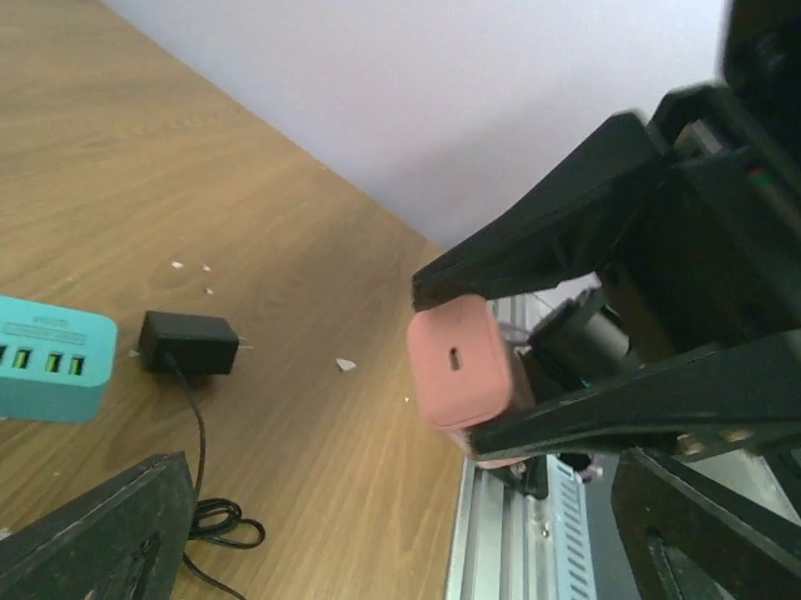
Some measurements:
> How far does the hand have to reach forward to get level with the teal power strip at [56, 350]? Tell me briefly.
Looks like 132 mm.
> For alignment with the black plug at [202, 344], would you move the gripper left or right? Answer in a sentence.
The answer is left.
> Gripper needs to go left or right to reach the teal power strip at [56, 350]? Tell me briefly.
Hmm, left.
